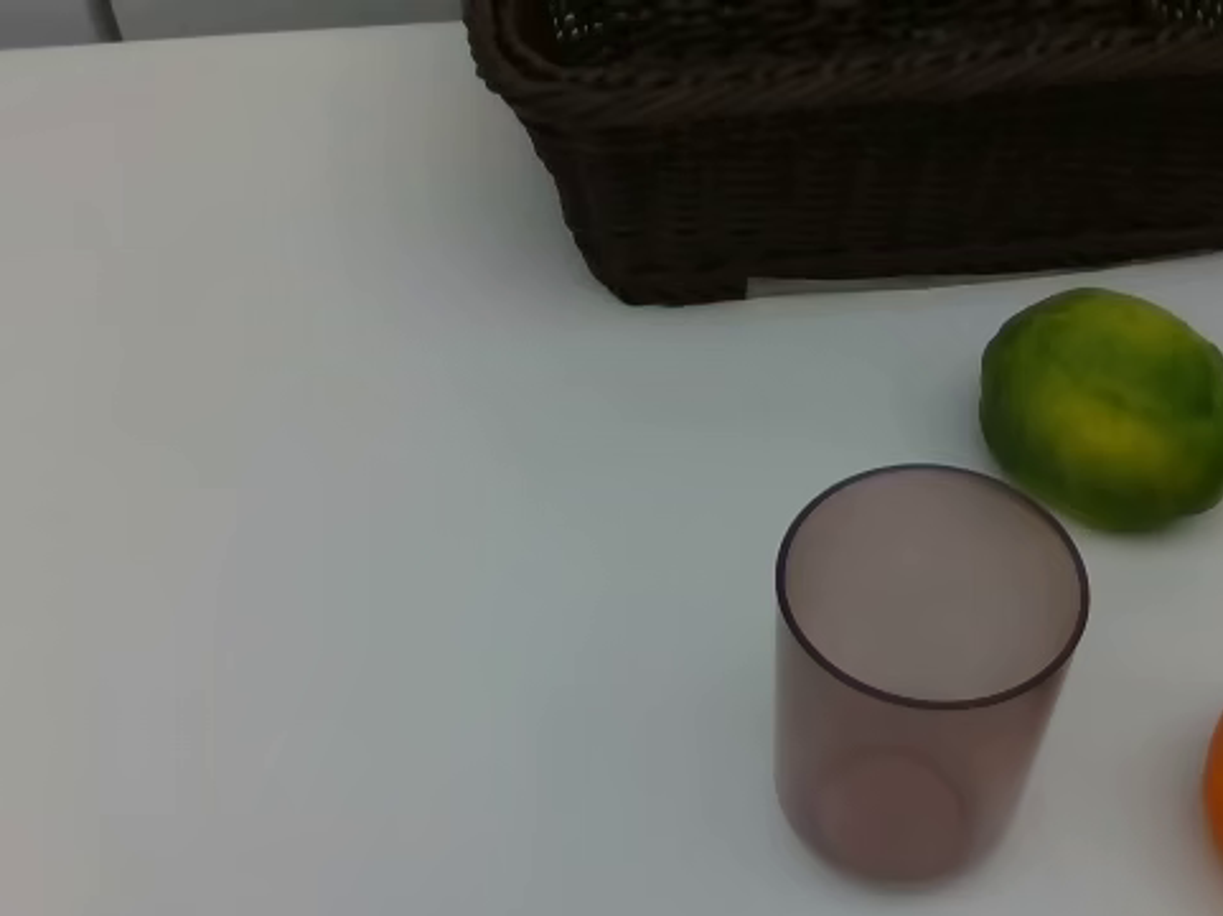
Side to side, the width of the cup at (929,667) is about 0.064 m.
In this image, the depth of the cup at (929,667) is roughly 0.362 m.
